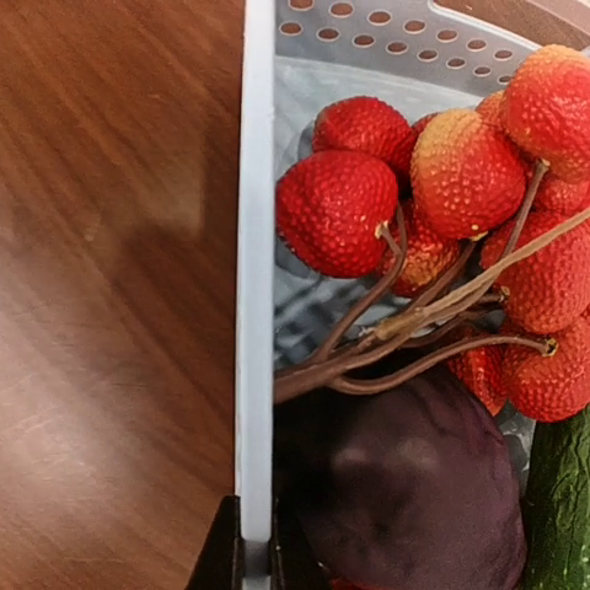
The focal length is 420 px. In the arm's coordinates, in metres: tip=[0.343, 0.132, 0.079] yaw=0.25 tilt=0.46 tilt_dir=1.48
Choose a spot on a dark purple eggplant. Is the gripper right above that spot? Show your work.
Dark purple eggplant: pixel (369, 494)
Spot straight below the gripper: (263, 515)
Gap right in the picture: about 0.030 m
Gap up in the picture: about 0.000 m
Picture right, in the arm's axes = (cos(yaw), sin(yaw)) = (cos(0.25), sin(0.25)) = (0.969, 0.247)
Picture up, in the arm's axes = (-sin(yaw), cos(yaw)) = (-0.247, 0.969)
Move = gap right * picture right + gap up * picture up = 0.030 * (0.969, 0.247) + 0.000 * (-0.247, 0.969) = (0.029, 0.007) m
Goal = tip + move = (0.343, 0.132) + (0.029, 0.007) = (0.372, 0.139) m
Distance to move = sqrt(0.029^2 + 0.007^2) = 0.030 m
Lined up (within 0.02 m)? 0.030 >= 0.02, so no
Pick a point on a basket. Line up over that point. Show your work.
Basket: pixel (416, 54)
Spot straight below the gripper: (263, 515)
Gap right in the picture: about 0.073 m
Gap up in the picture: about 0.151 m
Picture right, in the arm's axes = (cos(yaw), sin(yaw)) = (cos(0.25), sin(0.25)) = (0.969, 0.247)
Picture up, in the arm's axes = (-sin(yaw), cos(yaw)) = (-0.247, 0.969)
Move = gap right * picture right + gap up * picture up = 0.073 * (0.969, 0.247) + 0.151 * (-0.247, 0.969) = (0.033, 0.164) m
Goal = tip + move = (0.343, 0.132) + (0.033, 0.164) = (0.376, 0.296) m
Distance to move = sqrt(0.033^2 + 0.164^2) = 0.167 m
Lined up to begin with (within 0.02 m)? 0.167 >= 0.02, so no
